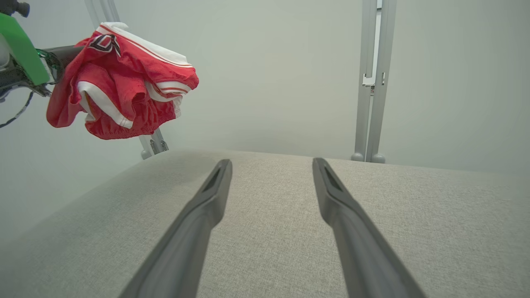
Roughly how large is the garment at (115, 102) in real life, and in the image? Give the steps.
Physical size ~ 19.5 cm
Edges: (97, 136), (149, 42)
Size in pixels = sqrt((149 - 97)**2 + (136 - 42)**2) = 107 px
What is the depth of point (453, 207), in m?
0.281
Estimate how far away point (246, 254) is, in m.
0.257
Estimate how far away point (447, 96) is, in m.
0.543
